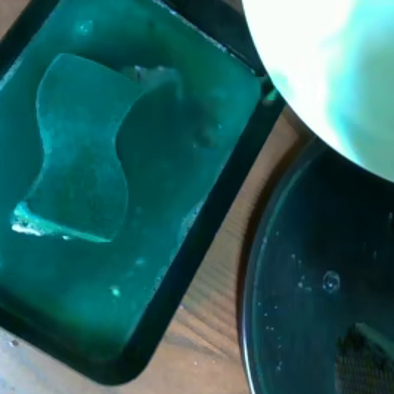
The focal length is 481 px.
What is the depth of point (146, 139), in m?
0.355
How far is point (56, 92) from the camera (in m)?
0.338
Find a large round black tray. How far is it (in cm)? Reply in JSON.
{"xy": [322, 339], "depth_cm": 36.8}
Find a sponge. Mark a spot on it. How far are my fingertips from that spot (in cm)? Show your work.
Where the fingertips would meet: pixel (144, 347), depth ~ 9.5 cm
Sponge: pixel (80, 146), depth ~ 33.5 cm
Ahead = object depth - fingertip depth = 33.5 - 9.5 = 24.0 cm
Right of the fingertips ~ -4.7 cm
Down from the fingertips ~ -5.6 cm
Straight-line distance = sqrt(ahead**2 + right**2 + down**2) = sqrt(24.0**2 + (-4.7)**2 + (-5.6)**2) = 25.1 cm
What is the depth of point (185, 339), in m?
0.347
